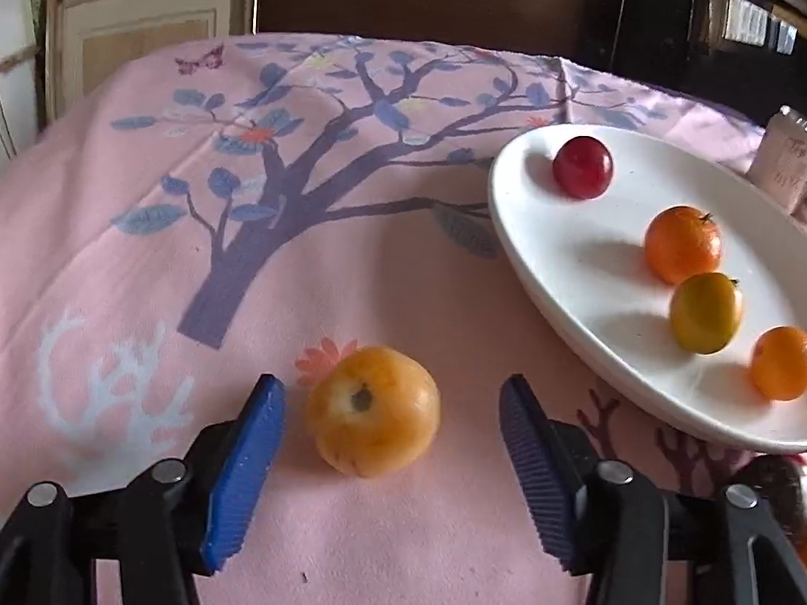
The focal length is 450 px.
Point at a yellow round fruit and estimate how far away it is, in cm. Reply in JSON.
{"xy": [374, 413], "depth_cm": 12.6}
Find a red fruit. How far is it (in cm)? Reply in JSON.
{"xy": [582, 165], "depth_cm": 24.4}
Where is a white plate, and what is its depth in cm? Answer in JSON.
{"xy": [574, 254], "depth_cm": 22.3}
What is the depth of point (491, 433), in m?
0.15
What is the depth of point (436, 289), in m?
0.20
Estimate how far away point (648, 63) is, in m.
0.88
